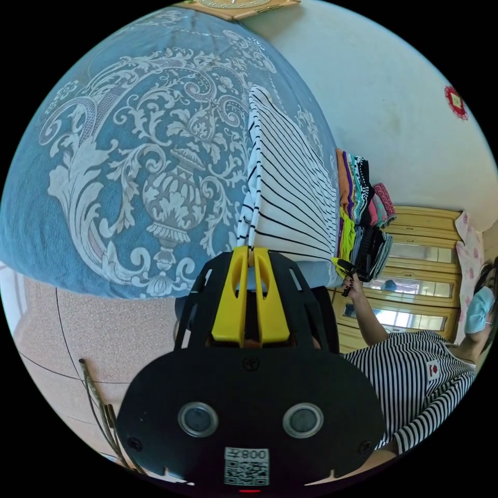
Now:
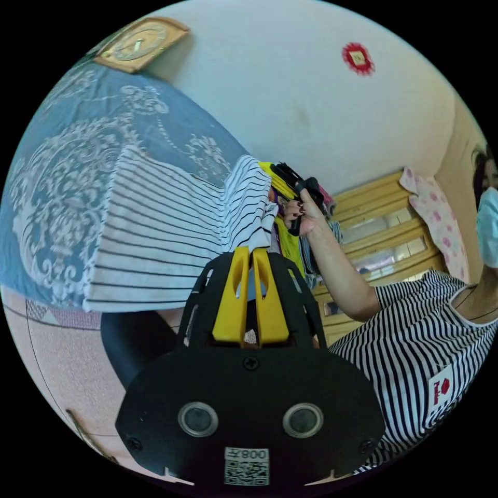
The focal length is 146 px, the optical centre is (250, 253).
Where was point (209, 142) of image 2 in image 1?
[310, 118]
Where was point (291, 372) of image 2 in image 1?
on the gripper
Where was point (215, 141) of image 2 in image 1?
[313, 118]
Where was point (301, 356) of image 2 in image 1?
on the gripper
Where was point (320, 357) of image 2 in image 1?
on the gripper
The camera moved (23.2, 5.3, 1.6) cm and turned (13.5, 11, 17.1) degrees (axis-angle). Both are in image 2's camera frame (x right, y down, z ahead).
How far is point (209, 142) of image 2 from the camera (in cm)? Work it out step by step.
In image 1: (310, 118)
Lens distortion: too large to triangulate
Depth ≈ 69.0 cm
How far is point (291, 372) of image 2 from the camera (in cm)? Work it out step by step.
In image 1: it moves with the camera, so can't triangulate
Depth ≈ 4.4 cm
